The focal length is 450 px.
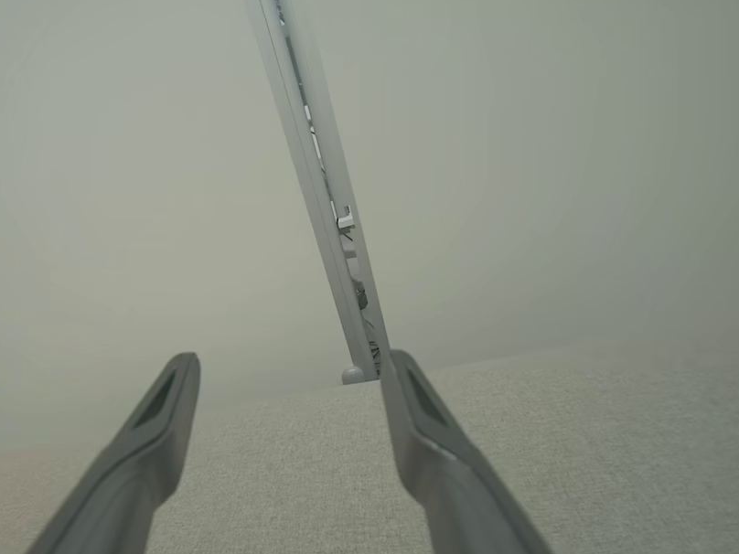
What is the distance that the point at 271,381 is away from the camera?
2.511ft

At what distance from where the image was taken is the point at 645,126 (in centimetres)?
65.8

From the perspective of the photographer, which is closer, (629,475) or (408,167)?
(629,475)

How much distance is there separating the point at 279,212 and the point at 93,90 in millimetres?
328

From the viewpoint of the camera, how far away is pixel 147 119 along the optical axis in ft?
2.101

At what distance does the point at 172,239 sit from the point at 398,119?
1.264ft

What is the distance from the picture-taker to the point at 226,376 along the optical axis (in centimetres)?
76.2

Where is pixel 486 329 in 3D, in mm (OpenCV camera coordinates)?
(181, 85, 748)

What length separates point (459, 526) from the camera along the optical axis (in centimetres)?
6.6

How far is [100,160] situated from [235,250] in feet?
0.823

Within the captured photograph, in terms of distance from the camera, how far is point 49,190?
2.170 ft

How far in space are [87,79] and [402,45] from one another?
1.478ft

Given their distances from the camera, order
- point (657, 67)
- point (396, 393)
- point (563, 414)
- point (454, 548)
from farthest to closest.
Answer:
point (657, 67) > point (563, 414) > point (396, 393) > point (454, 548)

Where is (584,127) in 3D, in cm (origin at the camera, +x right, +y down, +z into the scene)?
(27.5, -19.2, 66.0)

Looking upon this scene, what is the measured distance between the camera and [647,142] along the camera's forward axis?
0.664m

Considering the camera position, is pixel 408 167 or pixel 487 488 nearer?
pixel 487 488

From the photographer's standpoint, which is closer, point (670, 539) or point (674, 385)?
point (670, 539)

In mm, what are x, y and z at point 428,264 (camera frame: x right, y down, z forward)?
(87, -17, 719)

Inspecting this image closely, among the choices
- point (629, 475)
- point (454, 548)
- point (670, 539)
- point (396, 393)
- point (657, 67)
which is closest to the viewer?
point (454, 548)

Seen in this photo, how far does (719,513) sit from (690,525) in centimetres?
1.7

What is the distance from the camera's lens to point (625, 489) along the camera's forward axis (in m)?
0.271

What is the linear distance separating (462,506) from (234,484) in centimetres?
31.0

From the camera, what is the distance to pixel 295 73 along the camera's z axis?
2.132 feet
